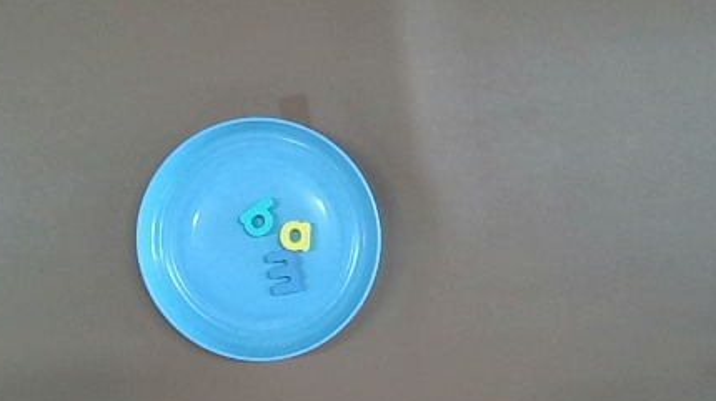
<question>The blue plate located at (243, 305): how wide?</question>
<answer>Looks like 19.7 centimeters.</answer>
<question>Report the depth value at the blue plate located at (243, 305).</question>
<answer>Approximately 54.4 centimeters.</answer>
